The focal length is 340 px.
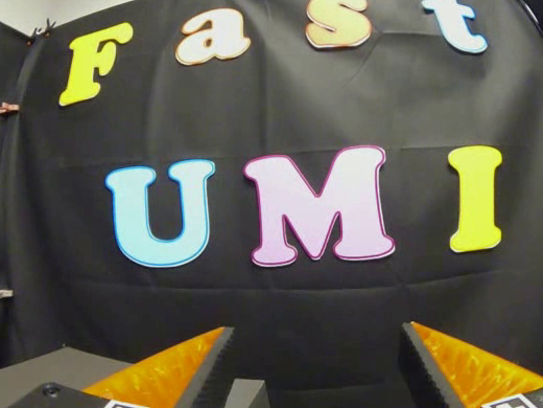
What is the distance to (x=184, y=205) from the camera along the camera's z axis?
875 millimetres

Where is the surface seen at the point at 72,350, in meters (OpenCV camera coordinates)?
(-0.361, 0.294, 0.476)

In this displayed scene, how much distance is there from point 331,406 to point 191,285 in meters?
0.538

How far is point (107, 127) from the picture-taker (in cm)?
93.0

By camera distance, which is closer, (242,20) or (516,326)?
(516,326)

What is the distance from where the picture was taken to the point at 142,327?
2.877ft

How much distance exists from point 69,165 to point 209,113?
1.635ft

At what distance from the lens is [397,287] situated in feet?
2.558

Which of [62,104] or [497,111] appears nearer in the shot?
[497,111]

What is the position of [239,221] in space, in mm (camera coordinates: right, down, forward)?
(-80, 49, 853)

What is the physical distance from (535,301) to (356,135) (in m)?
0.732

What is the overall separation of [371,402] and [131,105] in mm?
1178

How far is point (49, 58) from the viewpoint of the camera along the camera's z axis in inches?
39.81

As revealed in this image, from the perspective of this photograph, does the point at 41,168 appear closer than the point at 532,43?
No

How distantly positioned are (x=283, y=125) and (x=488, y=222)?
605 mm

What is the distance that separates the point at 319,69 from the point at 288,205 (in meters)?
0.426

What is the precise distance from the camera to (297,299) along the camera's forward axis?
2.684 feet

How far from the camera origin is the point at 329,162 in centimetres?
82.7

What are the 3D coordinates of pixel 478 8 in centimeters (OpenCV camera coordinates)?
(64.6, -73.0, 78.1)

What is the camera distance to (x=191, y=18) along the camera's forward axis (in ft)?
3.020

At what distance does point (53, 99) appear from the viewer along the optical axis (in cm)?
98.2
